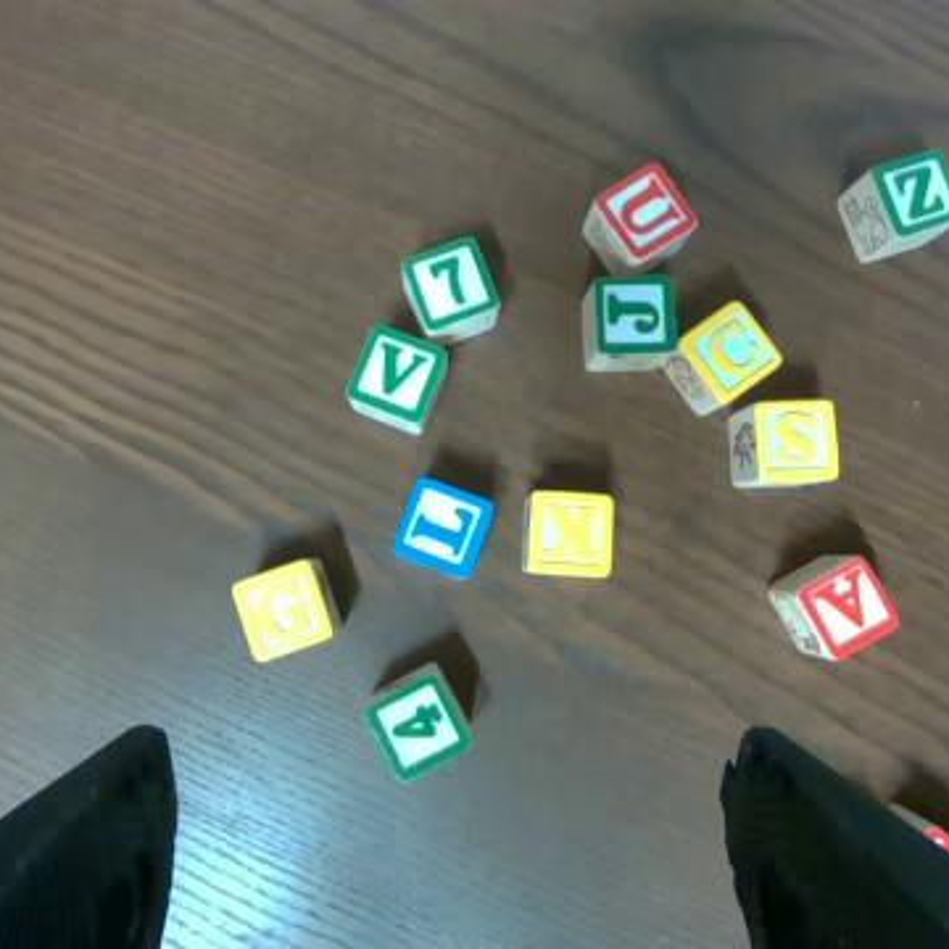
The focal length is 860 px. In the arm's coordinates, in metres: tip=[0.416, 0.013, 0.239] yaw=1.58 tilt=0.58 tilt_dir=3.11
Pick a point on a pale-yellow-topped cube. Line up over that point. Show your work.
Pale-yellow-topped cube: pixel (570, 515)
Where the gripper would land: (422, 635)
Error right in the picture: about 0.052 m
Error up in the picture: about 0.046 m
Picture right, in the arm's axes = (cos(yaw), sin(yaw)) = (cos(1.58), sin(1.58)) = (-0.009, 1.000)
Picture up, in the arm's axes = (-sin(yaw), cos(yaw)) = (-1.000, -0.009)
Move = error right * picture right + error up * picture up = 0.052 * (-0.009, 1.000) + 0.046 * (-1.000, -0.009) = (-0.046, 0.052) m
Goal = tip + move = (0.416, 0.013) + (-0.046, 0.052) = (0.370, 0.065) m
Length of the move = sqrt((-0.046)^2 + 0.052^2) = 0.069 m
Lined up already (within 0.02 m)? 0.069 >= 0.02, so no
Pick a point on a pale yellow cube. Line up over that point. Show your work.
Pale yellow cube: pixel (786, 457)
Where the gripper would land: (422, 635)
Error right in the picture: about 0.134 m
Error up in the picture: about 0.068 m
Picture right, in the arm's axes = (cos(yaw), sin(yaw)) = (cos(1.58), sin(1.58)) = (-0.009, 1.000)
Picture up, in the arm's axes = (-sin(yaw), cos(yaw)) = (-1.000, -0.009)
Move = error right * picture right + error up * picture up = 0.134 * (-0.009, 1.000) + 0.068 * (-1.000, -0.009) = (-0.069, 0.133) m
Goal = tip + move = (0.416, 0.013) + (-0.069, 0.133) = (0.347, 0.146) m
Length of the move = sqrt((-0.069)^2 + 0.133^2) = 0.150 m
Lined up already (within 0.02 m)? 0.150 >= 0.02, so no
